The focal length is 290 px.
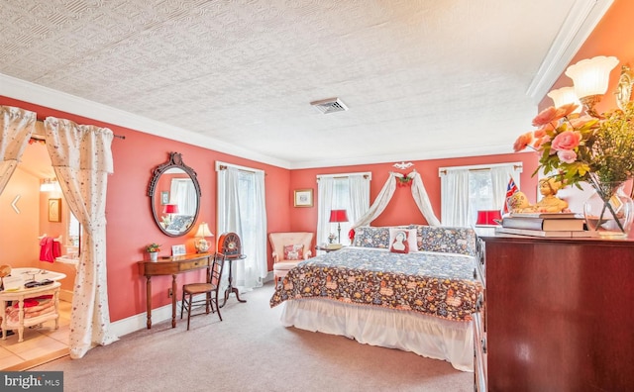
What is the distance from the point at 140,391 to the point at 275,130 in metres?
3.11

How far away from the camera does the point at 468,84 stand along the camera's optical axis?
2574 millimetres

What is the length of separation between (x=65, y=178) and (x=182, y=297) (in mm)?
1909

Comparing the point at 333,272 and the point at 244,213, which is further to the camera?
the point at 244,213

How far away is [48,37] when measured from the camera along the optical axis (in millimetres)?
1897

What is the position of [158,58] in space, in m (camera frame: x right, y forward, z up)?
(-1.19, 2.15, 1.02)

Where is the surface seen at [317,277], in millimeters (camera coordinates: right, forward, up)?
(6, 3461, -979)

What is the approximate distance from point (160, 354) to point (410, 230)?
12.4 ft

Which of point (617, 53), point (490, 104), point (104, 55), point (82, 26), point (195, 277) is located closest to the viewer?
point (617, 53)

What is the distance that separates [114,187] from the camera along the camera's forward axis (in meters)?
3.28

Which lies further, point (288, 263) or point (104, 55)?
point (288, 263)

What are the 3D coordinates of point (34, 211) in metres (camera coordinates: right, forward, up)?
(-4.64, 4.74, -0.25)

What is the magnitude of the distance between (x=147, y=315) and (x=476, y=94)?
4424 millimetres

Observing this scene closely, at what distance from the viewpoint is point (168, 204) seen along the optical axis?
3.90m

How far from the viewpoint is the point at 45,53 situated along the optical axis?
2.10 m

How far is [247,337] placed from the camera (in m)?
3.27

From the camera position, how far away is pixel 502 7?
159 cm

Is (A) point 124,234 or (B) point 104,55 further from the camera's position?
(A) point 124,234

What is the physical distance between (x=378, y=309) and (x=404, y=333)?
34cm

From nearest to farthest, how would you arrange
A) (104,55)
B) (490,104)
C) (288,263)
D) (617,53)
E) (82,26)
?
(617,53)
(82,26)
(104,55)
(490,104)
(288,263)

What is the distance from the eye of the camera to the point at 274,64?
2.24 metres

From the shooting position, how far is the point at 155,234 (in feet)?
12.2

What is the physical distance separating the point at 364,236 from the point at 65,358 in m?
4.13
